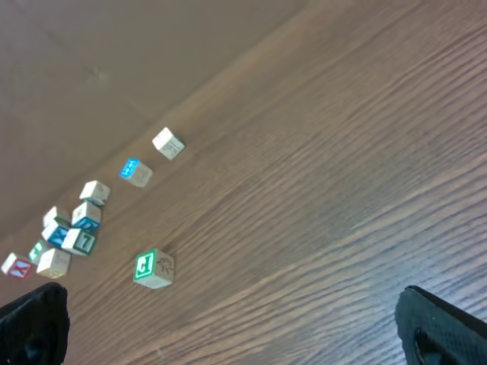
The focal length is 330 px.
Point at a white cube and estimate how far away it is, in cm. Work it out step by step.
Pixel: (56, 259)
Edge pixels: (49, 277), (59, 249)
Size in the image = sqrt((59 - 49)^2 + (277 - 249)^2) = 30 px
Real size ≈ 4.3 cm
Distance = focal length * real size / size in the image = 330 * 4.3 / 30 = 47.3 cm
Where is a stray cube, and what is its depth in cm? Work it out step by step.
Pixel: (168, 146)
Edge pixels: (158, 134), (176, 153)
Size in the image = sqrt((176 - 158)^2 + (153 - 134)^2) = 26 px
Real size ≈ 3.8 cm
Distance = focal length * real size / size in the image = 330 * 3.8 / 26 = 48.2 cm
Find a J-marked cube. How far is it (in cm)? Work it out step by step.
Pixel: (153, 263)
Edge pixels: (135, 266), (173, 271)
Size in the image = sqrt((173 - 135)^2 + (271 - 266)^2) = 38 px
Real size ≈ 4.1 cm
Distance = focal length * real size / size in the image = 330 * 4.1 / 38 = 35.6 cm
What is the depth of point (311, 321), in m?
0.254
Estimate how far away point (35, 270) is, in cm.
54.7
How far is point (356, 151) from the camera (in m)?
0.315
